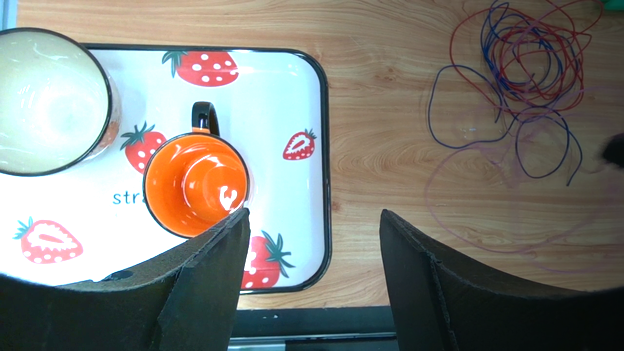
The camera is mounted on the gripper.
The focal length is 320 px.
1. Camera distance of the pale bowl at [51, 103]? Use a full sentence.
Relative to the camera, the pale bowl at [51, 103] sits at a depth of 31.3 cm.
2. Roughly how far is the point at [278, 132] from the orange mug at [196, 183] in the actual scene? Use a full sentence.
The Euclidean distance from the point at [278, 132] to the orange mug at [196, 183] measures 10.4 cm.
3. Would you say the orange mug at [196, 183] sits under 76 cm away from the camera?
Yes
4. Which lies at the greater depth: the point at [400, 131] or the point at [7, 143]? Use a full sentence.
Of the point at [400, 131] and the point at [7, 143], the more distant from the viewpoint is the point at [400, 131].
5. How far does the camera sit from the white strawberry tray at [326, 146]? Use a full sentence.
The white strawberry tray at [326, 146] is at a depth of 35.4 cm.
